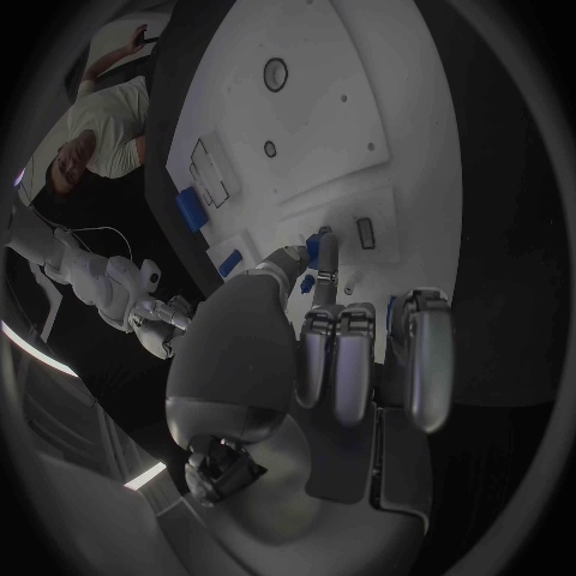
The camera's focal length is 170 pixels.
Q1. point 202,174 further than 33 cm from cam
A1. nope

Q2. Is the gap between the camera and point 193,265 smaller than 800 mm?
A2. yep

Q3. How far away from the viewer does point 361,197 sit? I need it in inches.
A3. 4.2 in

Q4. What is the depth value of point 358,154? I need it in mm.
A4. 91 mm

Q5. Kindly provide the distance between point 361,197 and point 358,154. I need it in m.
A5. 0.026 m

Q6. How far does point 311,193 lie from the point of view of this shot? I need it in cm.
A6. 13.6 cm

